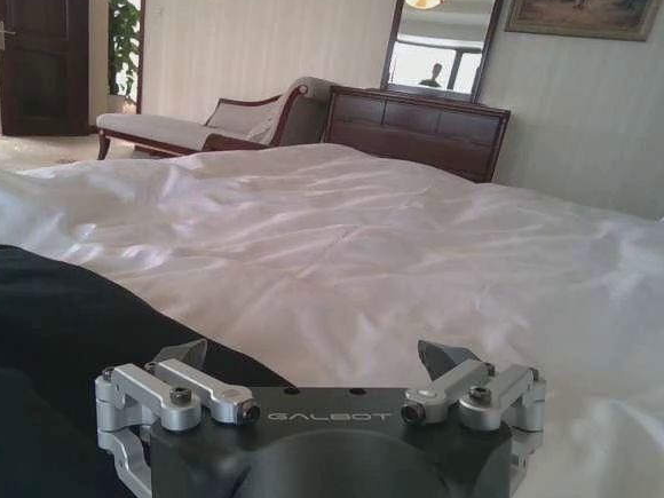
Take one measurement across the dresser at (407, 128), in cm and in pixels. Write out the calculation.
Actual size ≈ 110.9 cm
Edges: (329, 112), (499, 147)
Size in pixels = √((499 − 329)² + (147 − 112)²) = 174 px
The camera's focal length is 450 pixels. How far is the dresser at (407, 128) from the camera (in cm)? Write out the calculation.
Distance from the camera = focal length × actual size / size in pixels = 450 × 110.9 / 174 = 286.8 cm
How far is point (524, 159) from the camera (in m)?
3.087
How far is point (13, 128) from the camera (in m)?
4.009
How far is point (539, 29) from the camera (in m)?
2.858
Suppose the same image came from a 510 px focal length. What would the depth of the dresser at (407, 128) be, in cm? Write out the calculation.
Distance from the camera = focal length × actual size / size in pixels = 510 × 110.9 / 174 = 325.1 cm
